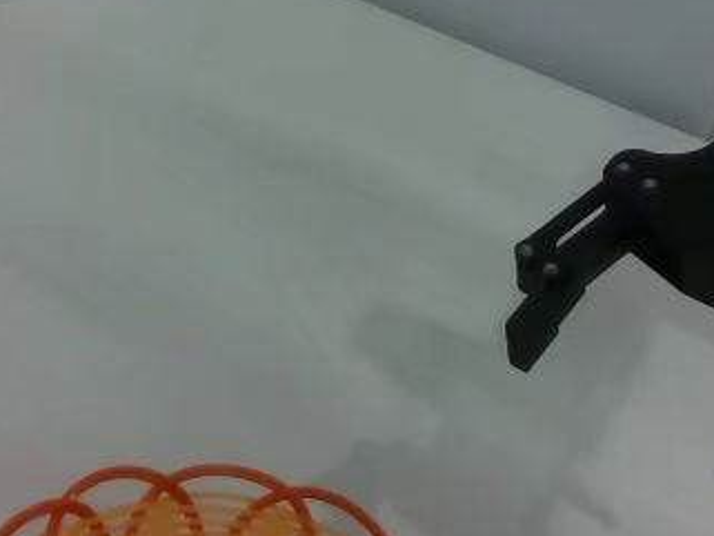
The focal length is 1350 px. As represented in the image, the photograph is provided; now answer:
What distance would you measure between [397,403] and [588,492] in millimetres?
83

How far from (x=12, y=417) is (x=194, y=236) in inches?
6.57

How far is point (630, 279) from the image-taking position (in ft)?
2.388

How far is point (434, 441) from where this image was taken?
1.792ft

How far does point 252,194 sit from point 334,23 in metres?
0.282

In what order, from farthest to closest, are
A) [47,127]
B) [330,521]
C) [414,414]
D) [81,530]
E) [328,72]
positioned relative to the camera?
[328,72]
[47,127]
[414,414]
[330,521]
[81,530]

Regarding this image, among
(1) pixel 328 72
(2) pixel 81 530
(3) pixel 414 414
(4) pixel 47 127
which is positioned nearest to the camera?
(2) pixel 81 530

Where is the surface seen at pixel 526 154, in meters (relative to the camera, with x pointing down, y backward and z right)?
(-0.069, -0.830, 0.102)

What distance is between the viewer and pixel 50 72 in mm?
716

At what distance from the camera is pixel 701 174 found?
431 mm

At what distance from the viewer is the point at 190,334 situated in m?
0.552

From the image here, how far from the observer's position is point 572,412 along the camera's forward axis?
0.600 meters

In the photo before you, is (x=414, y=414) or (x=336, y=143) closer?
(x=414, y=414)

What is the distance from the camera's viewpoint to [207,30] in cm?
83.7

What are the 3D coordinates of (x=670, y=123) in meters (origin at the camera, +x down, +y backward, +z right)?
(-0.102, -0.974, 0.220)

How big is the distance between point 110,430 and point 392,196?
0.911 ft

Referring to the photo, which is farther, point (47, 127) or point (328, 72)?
point (328, 72)

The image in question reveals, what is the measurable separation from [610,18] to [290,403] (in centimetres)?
52.2

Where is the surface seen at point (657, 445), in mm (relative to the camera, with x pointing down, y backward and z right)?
(76, -599, 128)

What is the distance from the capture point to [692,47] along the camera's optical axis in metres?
0.949

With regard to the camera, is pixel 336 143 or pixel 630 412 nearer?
pixel 630 412

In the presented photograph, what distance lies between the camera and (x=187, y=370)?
0.531 meters

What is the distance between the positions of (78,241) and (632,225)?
0.256 metres
